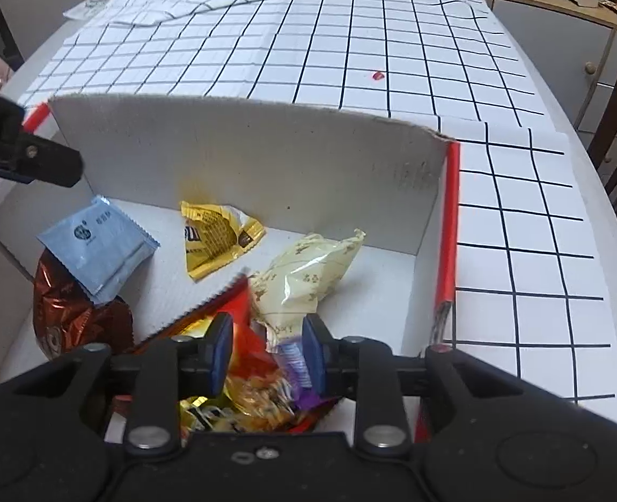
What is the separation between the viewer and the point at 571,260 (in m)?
0.28

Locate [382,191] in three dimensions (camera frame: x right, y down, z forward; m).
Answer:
(0.046, -0.036, 0.239)

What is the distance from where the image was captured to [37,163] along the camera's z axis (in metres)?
0.13

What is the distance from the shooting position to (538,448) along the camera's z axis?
52mm

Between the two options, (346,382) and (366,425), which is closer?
(366,425)

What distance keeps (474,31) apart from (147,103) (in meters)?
0.48

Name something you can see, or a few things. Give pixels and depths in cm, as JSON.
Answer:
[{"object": "blue packet", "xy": [99, 244], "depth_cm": 23.3}, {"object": "yellow packet", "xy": [215, 239], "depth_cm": 26.6}, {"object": "orange-red packet", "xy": [244, 330], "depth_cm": 19.4}, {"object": "cream packet", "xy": [304, 276], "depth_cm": 22.1}, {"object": "brown foil packet", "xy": [73, 314], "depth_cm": 19.2}, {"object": "box", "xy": [255, 147], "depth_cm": 23.7}]

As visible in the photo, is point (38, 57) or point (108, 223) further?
point (38, 57)

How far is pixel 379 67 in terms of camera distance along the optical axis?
0.42 m

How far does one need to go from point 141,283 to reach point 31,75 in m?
0.47

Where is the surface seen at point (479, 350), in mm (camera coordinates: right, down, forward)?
(114, 66, 242)

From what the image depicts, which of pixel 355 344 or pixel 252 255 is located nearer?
pixel 355 344

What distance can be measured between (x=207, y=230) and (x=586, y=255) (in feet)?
0.99

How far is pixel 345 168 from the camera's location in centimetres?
23.2

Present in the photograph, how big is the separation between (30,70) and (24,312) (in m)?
0.47

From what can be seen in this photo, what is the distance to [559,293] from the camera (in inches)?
10.22

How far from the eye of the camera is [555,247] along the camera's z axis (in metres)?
0.28

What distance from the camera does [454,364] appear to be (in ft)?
0.29
